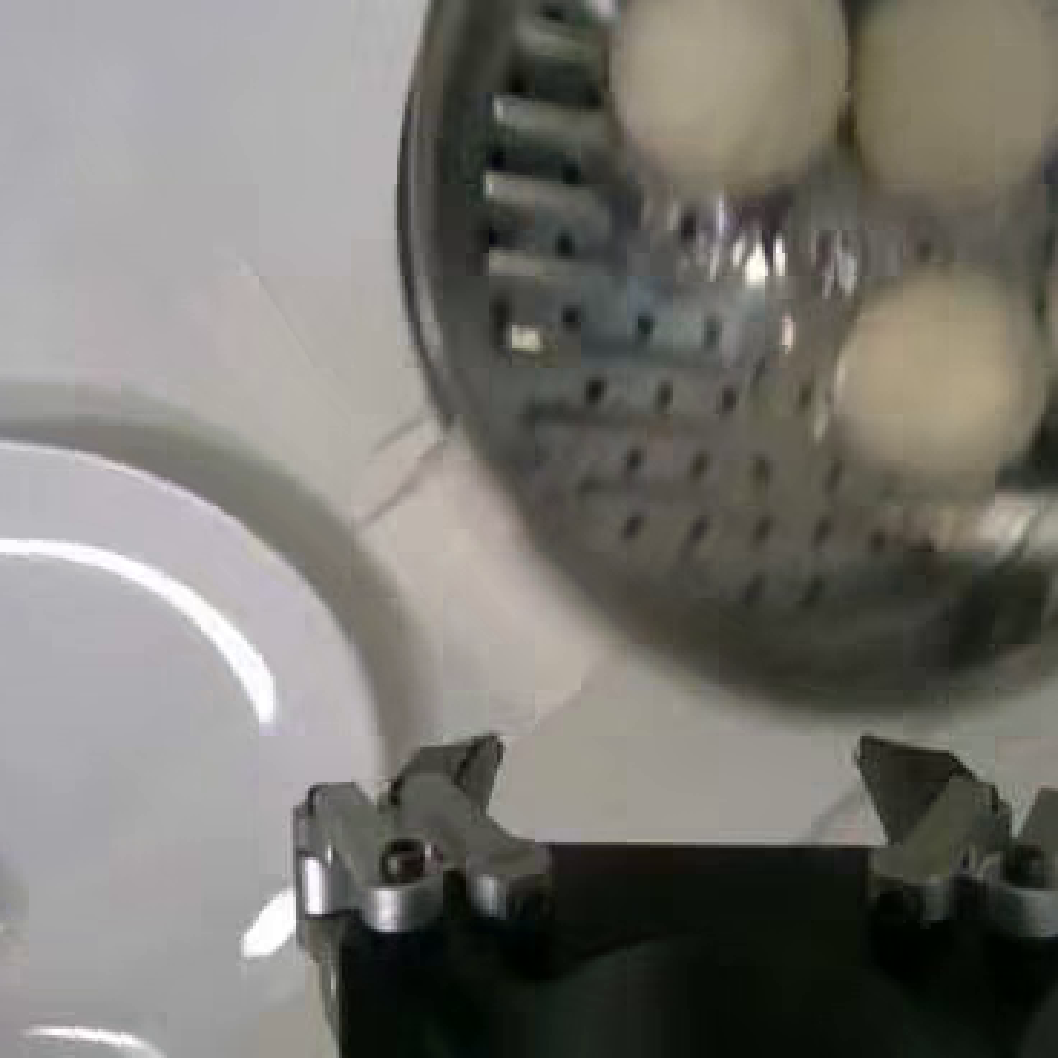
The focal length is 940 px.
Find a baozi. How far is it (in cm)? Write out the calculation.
Position in the image: (941, 369)
Edge pixels: (902, 476), (985, 277)
Apparent size = √((985 − 902)² + (476 − 277)²) = 216 px
True size ≈ 7.3 cm
Distance from the camera = focal length × true size ÷ apparent size = 940 × 7.3 ÷ 216 = 31.8 cm
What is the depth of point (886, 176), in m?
0.327
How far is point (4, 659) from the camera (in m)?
0.415
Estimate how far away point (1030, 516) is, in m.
0.366
